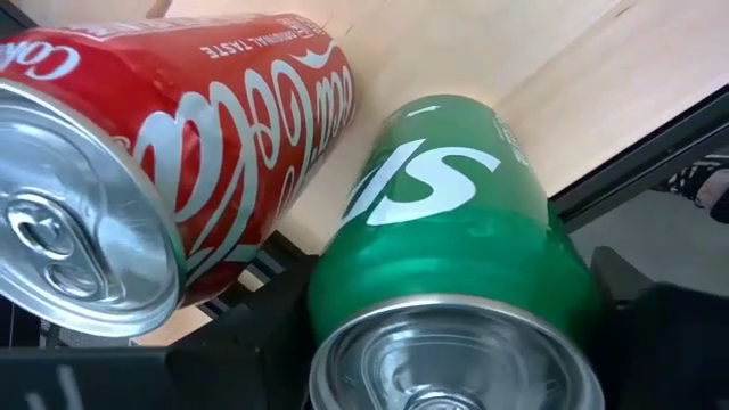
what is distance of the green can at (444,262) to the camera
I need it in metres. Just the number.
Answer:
0.067
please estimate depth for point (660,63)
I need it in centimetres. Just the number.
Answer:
13.4
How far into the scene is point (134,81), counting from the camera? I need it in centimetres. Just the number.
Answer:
6.0
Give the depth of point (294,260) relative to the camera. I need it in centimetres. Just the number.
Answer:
20.5
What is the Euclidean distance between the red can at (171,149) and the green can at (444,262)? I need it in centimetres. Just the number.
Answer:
5.1
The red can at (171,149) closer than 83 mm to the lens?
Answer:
yes
